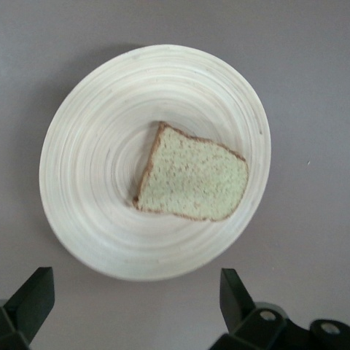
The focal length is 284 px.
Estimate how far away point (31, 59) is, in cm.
30.8
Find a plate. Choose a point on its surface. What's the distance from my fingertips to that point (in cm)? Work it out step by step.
Where the fingertips would meet: pixel (136, 284), depth ≈ 16.4 cm
Plate: pixel (101, 146), depth ≈ 34.4 cm
Forward = object depth − fingertip depth = 34.4 − 16.4 = 18.0 cm
Right of the fingertips ≈ -5.5 cm
Down from the fingertips ≈ -10.1 cm
Distance = √(forward² + right² + down²) = √(18.0² + (-5.5)² + (-10.1)²) = 21.4 cm
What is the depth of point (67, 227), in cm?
35.1
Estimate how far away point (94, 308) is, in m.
0.432
